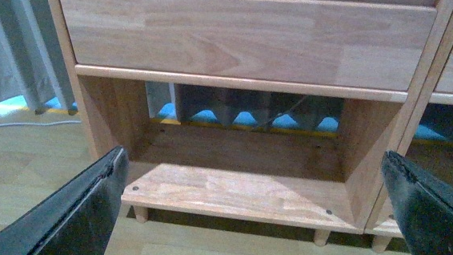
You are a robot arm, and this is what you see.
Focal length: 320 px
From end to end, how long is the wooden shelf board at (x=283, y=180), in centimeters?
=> Estimated 52.0 centimeters.
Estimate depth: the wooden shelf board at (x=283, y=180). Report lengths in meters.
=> Its depth is about 0.761 meters.
